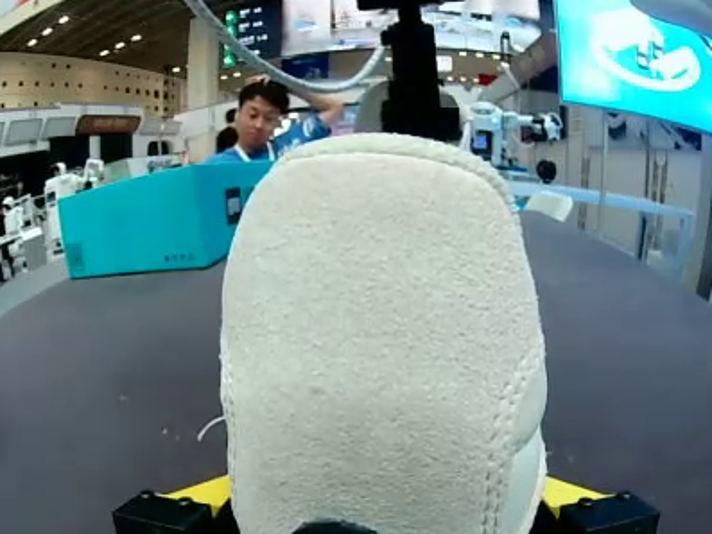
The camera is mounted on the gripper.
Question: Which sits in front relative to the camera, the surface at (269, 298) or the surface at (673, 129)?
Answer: surface at (269, 298)

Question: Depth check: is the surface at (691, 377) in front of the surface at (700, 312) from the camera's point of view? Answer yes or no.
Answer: yes

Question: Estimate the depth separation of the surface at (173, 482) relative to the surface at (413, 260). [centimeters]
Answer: 7.7

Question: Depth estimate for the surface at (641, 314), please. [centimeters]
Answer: 28.8

